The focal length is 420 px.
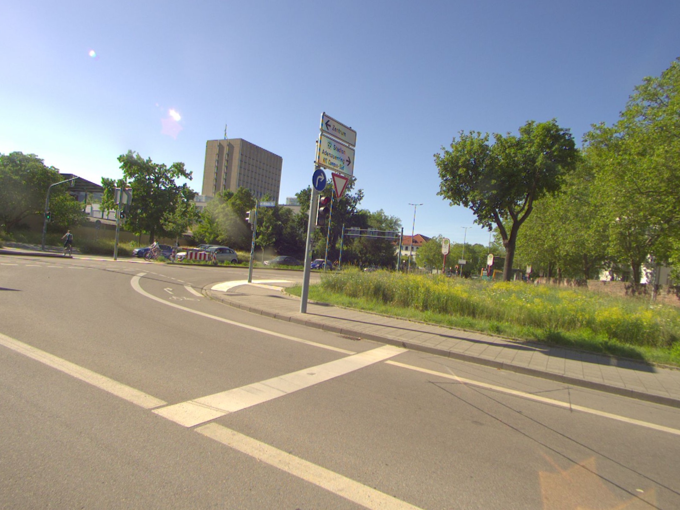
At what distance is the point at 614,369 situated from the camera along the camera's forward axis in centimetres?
867

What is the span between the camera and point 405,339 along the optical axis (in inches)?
369

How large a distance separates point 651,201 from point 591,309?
24095mm

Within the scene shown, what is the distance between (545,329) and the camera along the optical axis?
11.8 metres

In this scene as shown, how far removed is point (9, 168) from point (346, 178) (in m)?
39.2

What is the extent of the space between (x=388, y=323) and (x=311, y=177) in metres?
4.29

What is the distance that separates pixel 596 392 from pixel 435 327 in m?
4.58

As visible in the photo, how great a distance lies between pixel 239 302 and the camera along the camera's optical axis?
12385 mm

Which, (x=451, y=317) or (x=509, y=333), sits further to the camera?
(x=451, y=317)

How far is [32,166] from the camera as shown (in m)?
36.8

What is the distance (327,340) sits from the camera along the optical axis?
8.63 metres

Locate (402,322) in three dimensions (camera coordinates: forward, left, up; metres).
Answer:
(11.82, -1.74, -1.82)

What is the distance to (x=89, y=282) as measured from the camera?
12.9 m

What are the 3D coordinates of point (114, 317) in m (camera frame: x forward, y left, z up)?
(8.11, 4.50, -1.20)

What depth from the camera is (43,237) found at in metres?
40.6

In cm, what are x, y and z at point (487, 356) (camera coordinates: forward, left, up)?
(867, -299, -199)

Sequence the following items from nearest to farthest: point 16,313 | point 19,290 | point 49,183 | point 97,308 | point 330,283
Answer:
1. point 16,313
2. point 97,308
3. point 19,290
4. point 330,283
5. point 49,183

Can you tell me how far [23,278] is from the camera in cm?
1180

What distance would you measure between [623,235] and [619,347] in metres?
36.9

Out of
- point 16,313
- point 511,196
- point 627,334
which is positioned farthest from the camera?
point 511,196

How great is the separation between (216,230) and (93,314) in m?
55.9

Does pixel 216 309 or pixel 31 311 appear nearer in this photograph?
pixel 31 311

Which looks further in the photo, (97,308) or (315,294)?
(315,294)
